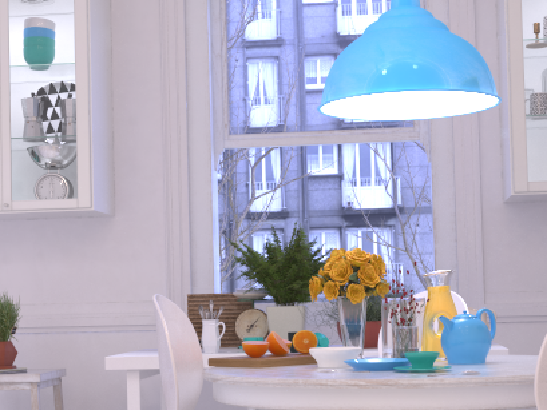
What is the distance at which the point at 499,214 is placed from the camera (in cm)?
539

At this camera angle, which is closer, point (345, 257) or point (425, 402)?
point (425, 402)

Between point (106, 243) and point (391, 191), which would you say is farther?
point (391, 191)

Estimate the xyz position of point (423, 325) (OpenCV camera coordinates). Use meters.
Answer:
(0.44, 0.35, 3.46)

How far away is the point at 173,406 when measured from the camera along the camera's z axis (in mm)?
3094

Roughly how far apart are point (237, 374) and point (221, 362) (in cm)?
39

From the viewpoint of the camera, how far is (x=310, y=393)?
281 centimetres

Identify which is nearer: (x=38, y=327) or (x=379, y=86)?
(x=379, y=86)

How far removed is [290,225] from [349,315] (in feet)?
17.5

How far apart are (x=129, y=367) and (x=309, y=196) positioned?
4.49m

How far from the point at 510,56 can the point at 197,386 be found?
7.68ft

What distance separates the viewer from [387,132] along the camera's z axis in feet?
18.4

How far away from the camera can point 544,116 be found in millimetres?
5012

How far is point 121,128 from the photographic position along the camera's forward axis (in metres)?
5.60

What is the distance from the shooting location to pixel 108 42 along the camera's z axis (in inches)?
220

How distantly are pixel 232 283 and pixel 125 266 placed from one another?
334 cm

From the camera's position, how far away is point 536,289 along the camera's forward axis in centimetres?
535

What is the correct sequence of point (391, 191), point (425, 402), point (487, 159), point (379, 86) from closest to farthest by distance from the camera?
point (425, 402) → point (379, 86) → point (487, 159) → point (391, 191)

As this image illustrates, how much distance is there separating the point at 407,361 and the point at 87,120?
2.57 meters

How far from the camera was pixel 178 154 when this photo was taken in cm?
556

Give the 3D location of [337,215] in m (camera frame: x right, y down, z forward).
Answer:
(0.47, 0.08, 8.81)

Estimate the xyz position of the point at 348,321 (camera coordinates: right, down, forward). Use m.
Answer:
(0.22, 0.35, 3.52)

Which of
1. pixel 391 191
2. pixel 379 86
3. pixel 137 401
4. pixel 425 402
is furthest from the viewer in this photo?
pixel 391 191
